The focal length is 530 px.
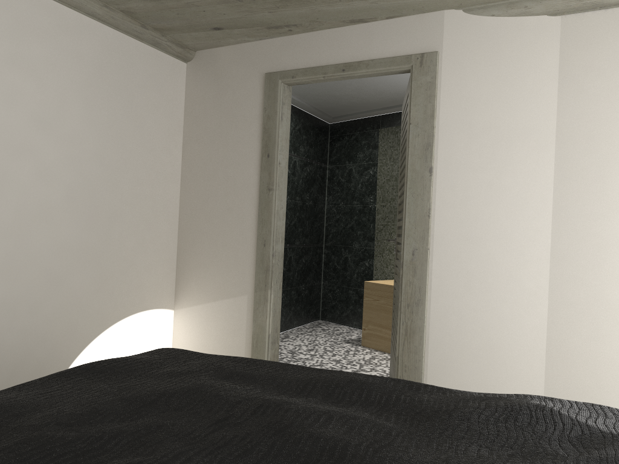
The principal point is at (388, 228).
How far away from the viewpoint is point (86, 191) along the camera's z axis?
3.73 m

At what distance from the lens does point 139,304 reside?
4245mm

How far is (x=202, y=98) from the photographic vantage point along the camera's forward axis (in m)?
4.55

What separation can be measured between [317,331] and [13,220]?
3.94 meters

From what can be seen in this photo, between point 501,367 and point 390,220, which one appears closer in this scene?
point 501,367

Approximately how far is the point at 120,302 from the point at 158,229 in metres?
0.67

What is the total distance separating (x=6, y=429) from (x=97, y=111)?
3094 mm

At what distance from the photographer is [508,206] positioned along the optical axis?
11.0ft

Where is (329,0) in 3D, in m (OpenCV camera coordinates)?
(-0.39, -1.49, 3.45)

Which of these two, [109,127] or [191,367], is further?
[109,127]

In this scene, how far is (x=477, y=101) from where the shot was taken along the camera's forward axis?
3431 mm

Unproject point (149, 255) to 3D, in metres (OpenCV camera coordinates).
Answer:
(-1.96, 0.22, 4.33)

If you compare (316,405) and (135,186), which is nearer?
(316,405)

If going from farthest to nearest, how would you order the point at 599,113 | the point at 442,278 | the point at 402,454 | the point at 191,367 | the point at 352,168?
1. the point at 352,168
2. the point at 442,278
3. the point at 599,113
4. the point at 191,367
5. the point at 402,454

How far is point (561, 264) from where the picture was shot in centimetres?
324

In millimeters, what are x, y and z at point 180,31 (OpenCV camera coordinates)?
(-1630, -1544, 4137)

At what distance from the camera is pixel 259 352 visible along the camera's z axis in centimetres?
415

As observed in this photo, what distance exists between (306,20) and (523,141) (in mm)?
1782

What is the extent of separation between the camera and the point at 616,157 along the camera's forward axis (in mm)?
3110

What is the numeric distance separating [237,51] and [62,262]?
6.90ft

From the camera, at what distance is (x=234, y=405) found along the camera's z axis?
1.46 meters

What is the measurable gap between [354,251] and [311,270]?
0.67 meters

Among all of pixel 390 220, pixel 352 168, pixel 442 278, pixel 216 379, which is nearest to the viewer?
pixel 216 379
